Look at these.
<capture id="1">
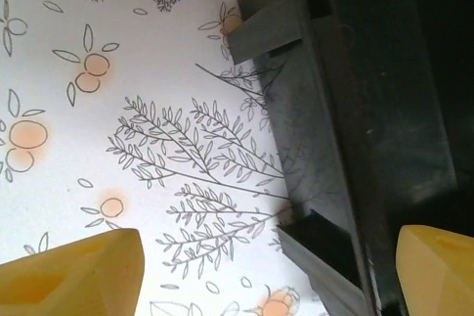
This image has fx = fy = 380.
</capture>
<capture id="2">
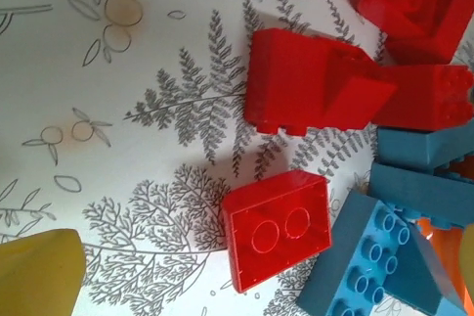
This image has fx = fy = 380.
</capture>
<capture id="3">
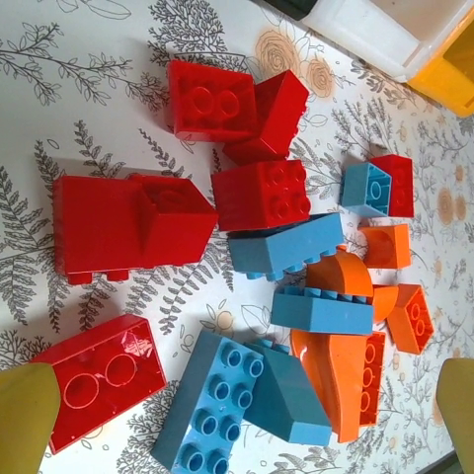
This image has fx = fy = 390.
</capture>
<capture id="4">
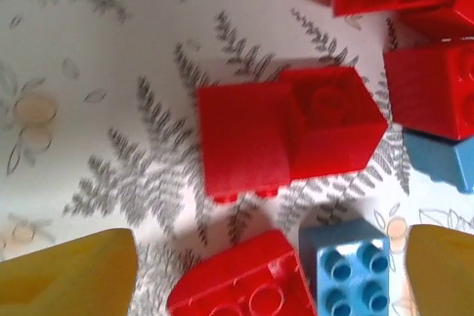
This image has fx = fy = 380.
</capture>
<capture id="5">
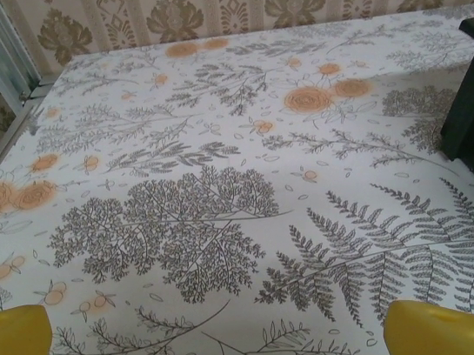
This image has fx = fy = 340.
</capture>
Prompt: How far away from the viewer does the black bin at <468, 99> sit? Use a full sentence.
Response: The distance from the camera to the black bin at <468, 99> is 204 millimetres.

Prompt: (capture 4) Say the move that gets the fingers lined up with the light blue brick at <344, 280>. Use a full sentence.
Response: Before approaching the light blue brick at <344, 280>, the arm must first move 28 millimetres to the right and 48 millimetres down.

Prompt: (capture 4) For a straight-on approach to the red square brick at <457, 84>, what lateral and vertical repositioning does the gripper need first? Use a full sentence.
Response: In the plane at right angles to the fingers, the tool must move to align with the red square brick at <457, 84> by 63 millimetres to the right and 22 millimetres up.

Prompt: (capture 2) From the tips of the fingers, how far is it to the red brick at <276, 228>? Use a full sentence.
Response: The straight-line distance between the gripper tips and the red brick at <276, 228> is 57 millimetres.

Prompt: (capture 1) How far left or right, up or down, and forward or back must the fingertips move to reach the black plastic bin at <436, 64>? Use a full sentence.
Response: In the tool frame, the black plastic bin at <436, 64> is offset from the fingertips by 86 millimetres to the right, 5 millimetres up and 116 millimetres forward.

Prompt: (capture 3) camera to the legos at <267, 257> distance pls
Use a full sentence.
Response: From the lens, the legos at <267, 257> is about 194 millimetres away.

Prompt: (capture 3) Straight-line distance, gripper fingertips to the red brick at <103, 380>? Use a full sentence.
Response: The separation between the fingertips and the red brick at <103, 380> measures 81 millimetres.

